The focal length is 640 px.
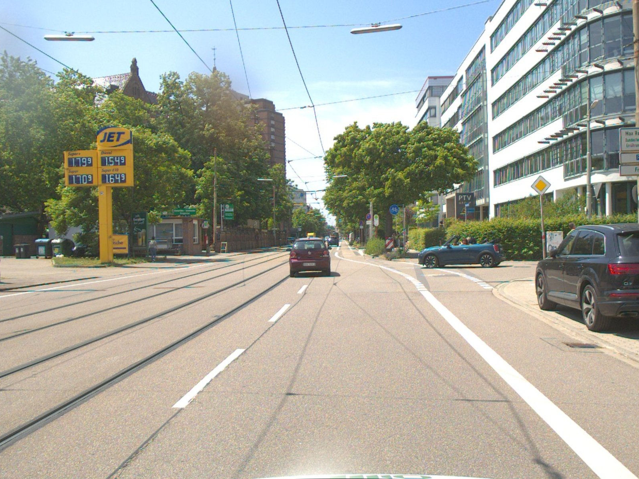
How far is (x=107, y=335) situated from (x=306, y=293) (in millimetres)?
8120

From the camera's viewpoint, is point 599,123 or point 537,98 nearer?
point 599,123

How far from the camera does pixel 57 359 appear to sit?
29.3 feet

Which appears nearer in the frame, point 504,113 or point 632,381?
point 632,381

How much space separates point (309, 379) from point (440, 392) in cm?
149

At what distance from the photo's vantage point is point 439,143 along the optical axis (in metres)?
45.6

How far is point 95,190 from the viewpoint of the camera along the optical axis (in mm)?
45653

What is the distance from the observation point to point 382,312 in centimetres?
1359

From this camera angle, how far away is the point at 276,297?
17149 mm

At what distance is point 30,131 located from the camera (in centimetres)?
6002

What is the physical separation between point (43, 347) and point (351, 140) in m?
36.4

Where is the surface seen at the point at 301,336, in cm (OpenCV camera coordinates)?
(-28, 147, 1027)

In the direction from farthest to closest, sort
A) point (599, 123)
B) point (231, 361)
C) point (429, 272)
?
point (599, 123), point (429, 272), point (231, 361)

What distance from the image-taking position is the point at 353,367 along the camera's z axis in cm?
787

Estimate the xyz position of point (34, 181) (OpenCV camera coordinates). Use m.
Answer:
(-25.55, -4.96, 58.98)

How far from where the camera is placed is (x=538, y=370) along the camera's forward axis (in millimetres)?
7709

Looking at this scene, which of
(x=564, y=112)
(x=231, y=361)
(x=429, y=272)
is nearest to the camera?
(x=231, y=361)

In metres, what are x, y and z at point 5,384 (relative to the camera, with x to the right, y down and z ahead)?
(-3.49, 1.53, 7.33)

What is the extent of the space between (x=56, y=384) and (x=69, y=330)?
4.72 meters

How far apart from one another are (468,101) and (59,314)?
6207cm

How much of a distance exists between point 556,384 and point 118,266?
36.2 m

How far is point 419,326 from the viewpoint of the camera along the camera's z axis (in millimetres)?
11569

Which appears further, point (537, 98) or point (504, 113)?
point (504, 113)
